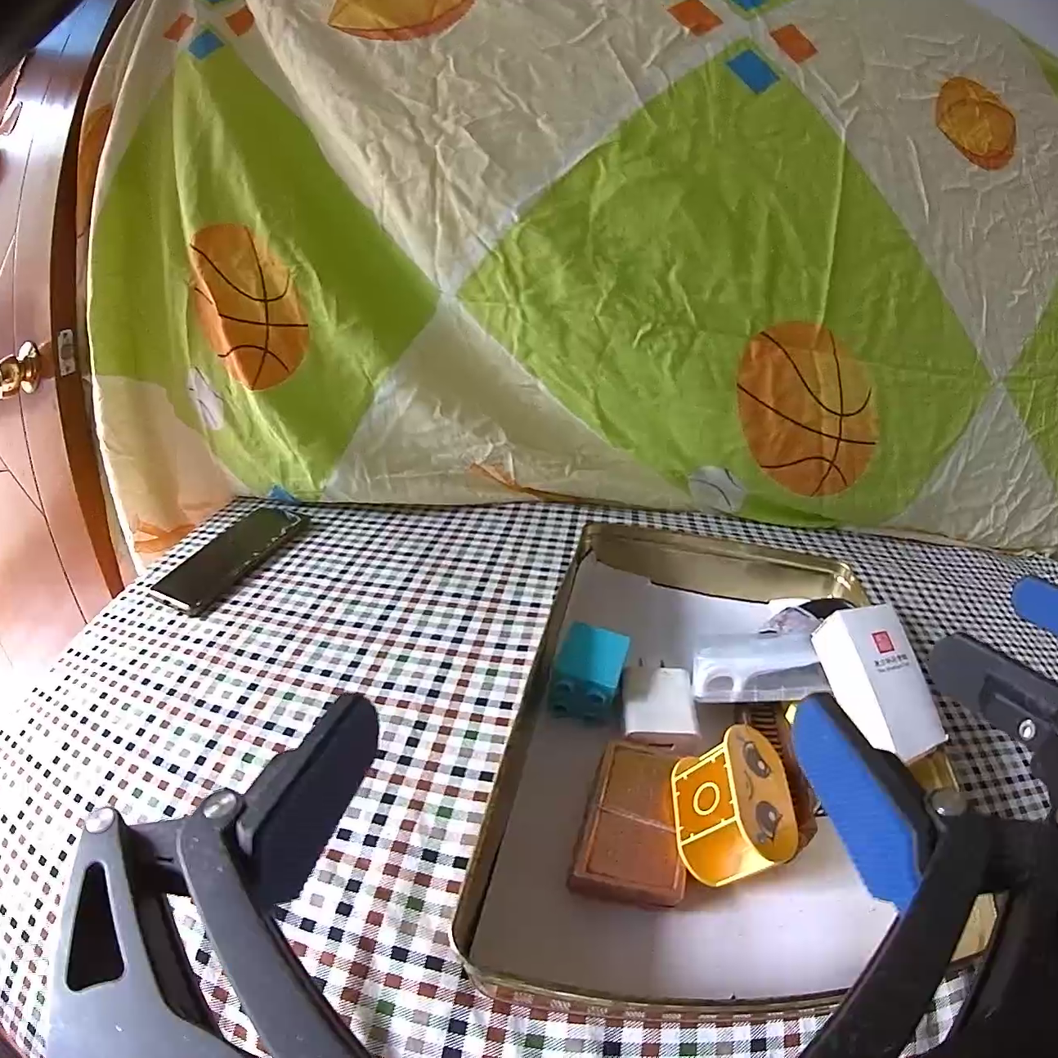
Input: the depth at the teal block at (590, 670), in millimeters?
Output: Approximately 236 mm.
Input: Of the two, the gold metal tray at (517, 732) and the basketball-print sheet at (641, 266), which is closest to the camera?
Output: The nearer one is the gold metal tray.
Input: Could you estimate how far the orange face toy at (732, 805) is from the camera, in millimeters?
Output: Close to 151 mm.
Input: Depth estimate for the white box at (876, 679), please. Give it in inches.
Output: Roughly 7.3 in from the viewpoint.
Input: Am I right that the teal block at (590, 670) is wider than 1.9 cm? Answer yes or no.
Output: yes
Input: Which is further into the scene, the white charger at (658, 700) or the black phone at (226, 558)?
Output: It's the black phone.
